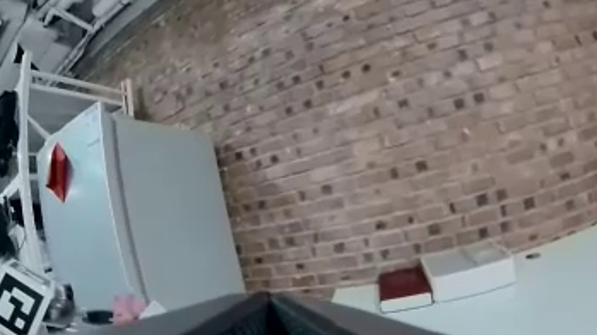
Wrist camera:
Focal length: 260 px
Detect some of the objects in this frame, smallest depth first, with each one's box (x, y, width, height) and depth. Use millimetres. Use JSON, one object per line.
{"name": "pink object", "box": [111, 294, 36, 31], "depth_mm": 271}
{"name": "white box", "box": [421, 243, 94, 60], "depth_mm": 611}
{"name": "white refrigerator", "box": [38, 104, 205, 207], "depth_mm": 676}

